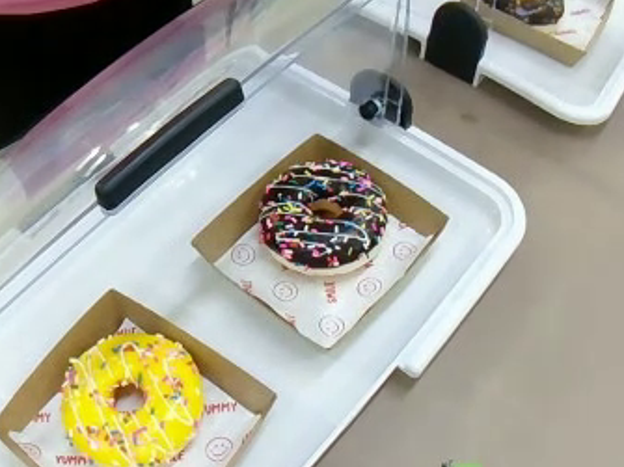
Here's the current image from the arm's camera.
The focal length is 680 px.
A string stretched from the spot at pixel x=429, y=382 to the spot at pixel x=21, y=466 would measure 28.6 cm.
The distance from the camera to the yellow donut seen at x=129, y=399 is 41.3 cm.
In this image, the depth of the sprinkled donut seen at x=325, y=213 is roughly 48.0 cm.
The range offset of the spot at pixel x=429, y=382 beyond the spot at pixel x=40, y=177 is 13.5 cm.
